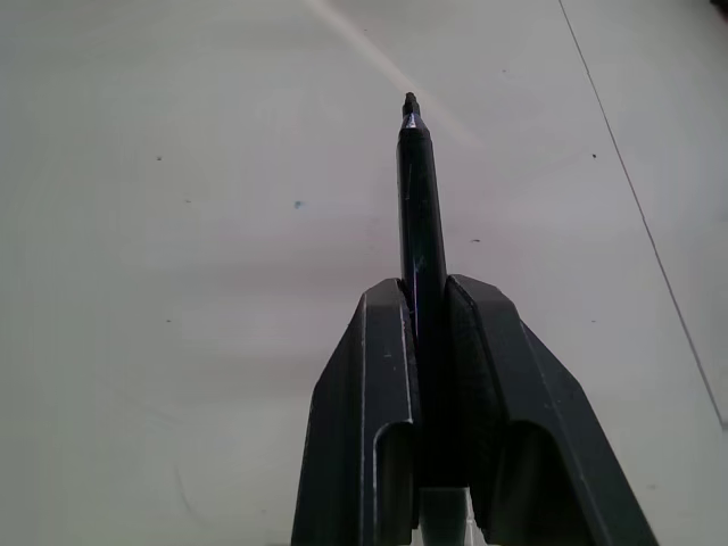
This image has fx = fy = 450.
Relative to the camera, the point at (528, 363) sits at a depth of 0.063 metres.
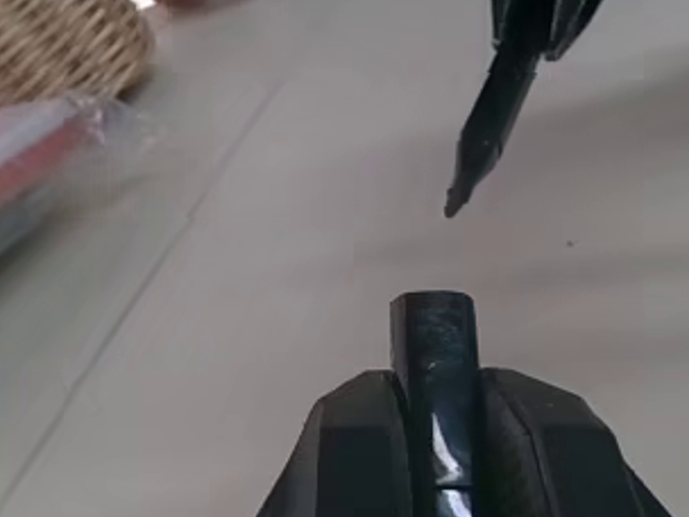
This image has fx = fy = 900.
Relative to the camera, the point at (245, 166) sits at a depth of 0.438 metres.
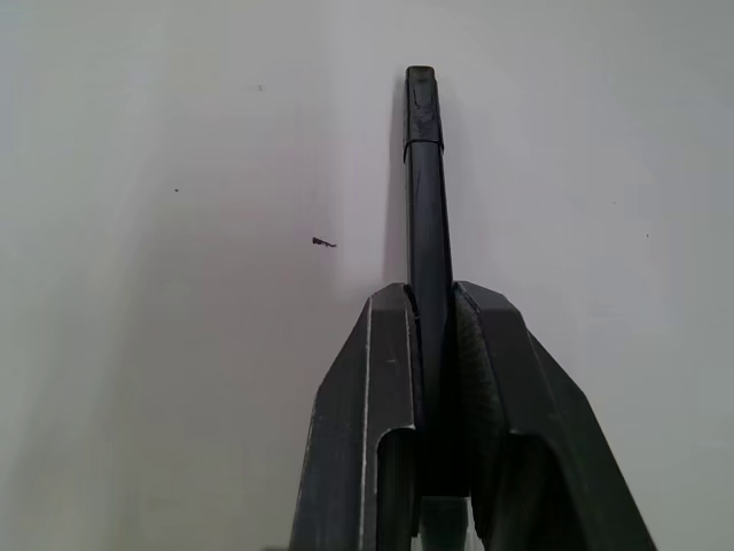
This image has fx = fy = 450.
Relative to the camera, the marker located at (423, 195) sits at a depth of 0.102 metres.
